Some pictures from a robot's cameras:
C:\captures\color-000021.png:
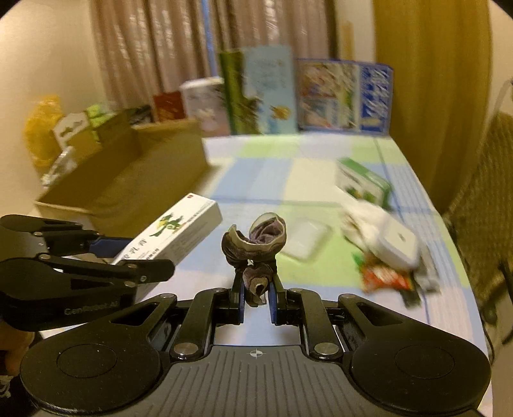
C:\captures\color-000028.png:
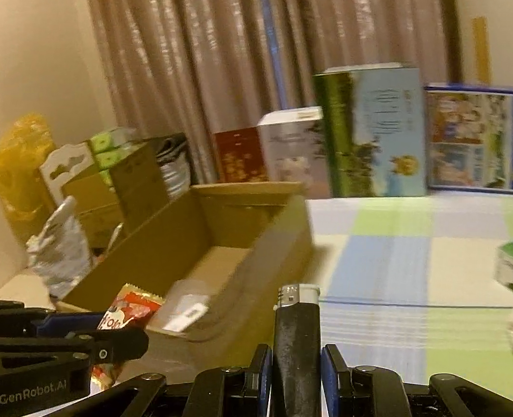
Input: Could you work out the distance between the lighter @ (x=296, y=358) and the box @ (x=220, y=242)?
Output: about 56.0 cm
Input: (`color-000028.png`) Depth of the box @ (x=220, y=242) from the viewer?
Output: about 68.7 cm
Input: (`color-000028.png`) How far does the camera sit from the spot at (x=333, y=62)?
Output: about 151.9 cm
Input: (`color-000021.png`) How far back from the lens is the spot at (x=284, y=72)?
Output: about 56.0 cm
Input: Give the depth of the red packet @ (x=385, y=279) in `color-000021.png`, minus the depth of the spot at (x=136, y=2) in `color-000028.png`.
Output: -142.0 cm
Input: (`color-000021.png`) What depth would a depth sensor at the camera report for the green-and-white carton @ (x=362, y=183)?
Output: about 38.2 cm
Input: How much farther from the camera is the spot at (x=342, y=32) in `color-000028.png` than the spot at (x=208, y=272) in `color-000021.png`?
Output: 112.4 cm
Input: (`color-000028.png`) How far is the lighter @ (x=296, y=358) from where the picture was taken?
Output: about 13.3 cm
